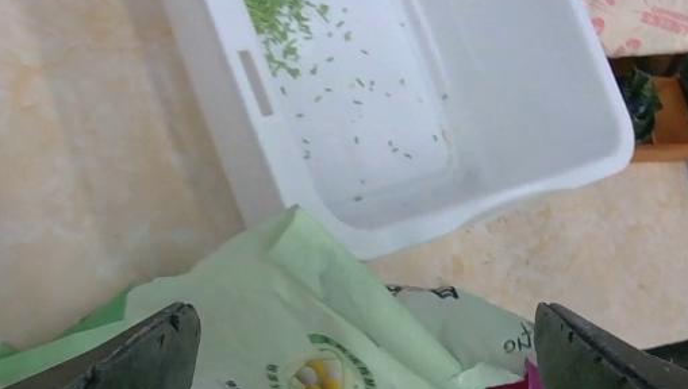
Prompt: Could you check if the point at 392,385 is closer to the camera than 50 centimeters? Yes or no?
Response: yes

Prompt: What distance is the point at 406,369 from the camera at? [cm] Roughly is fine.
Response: 24

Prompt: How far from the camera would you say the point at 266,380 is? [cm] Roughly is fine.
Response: 24

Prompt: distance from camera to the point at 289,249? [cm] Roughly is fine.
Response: 22

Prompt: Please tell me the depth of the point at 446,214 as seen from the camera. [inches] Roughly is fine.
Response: 14

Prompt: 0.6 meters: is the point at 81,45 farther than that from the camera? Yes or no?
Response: no

